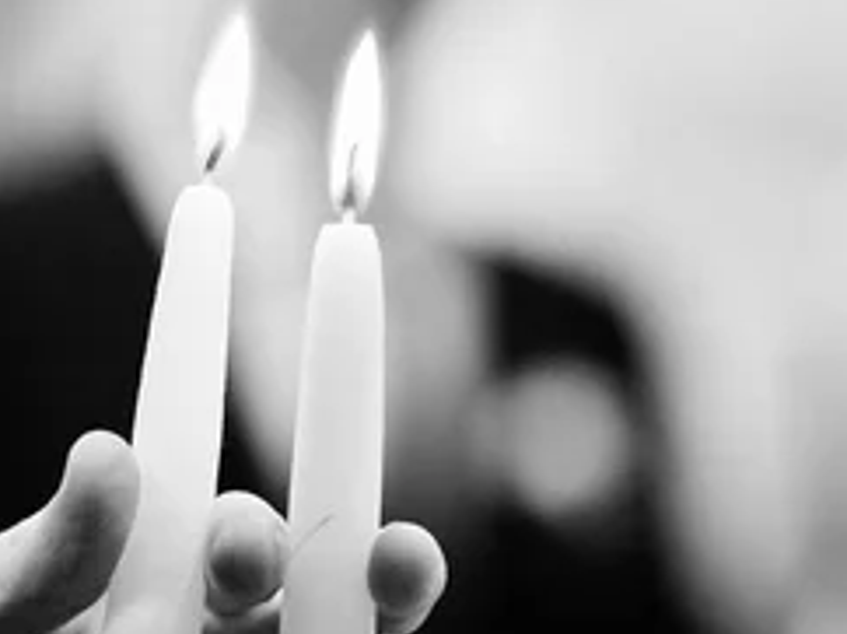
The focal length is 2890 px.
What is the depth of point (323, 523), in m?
0.53
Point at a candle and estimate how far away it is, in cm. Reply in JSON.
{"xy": [155, 597], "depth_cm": 53.8}
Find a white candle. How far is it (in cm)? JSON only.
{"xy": [334, 600], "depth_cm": 53.4}
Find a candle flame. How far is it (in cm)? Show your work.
Pixel: (358, 127)
Endpoints: (348, 218), (369, 33)
Apparent size = √((369 − 348)² + (218 − 33)²) = 186 px
Actual size ≈ 3.7 cm
Distance = focal length × actual size / apparent size = 2890 × 3.7 / 186 = 57.5 cm
